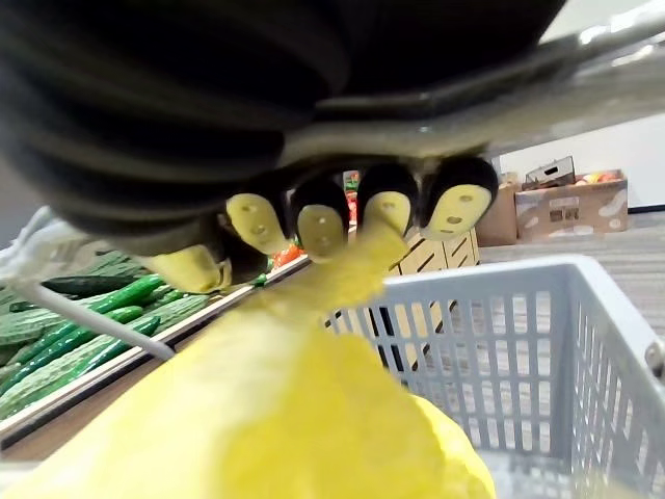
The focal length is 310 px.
[INFO] foreground pick, the point at column 490, row 136 vs the point at column 295, row 385: the point at column 490, row 136
[INFO] the point at column 113, row 214 depth (from camera): 0.06 metres
[INFO] closer to viewer the point at column 560, row 297 vs the point at column 24, row 242: the point at column 24, row 242
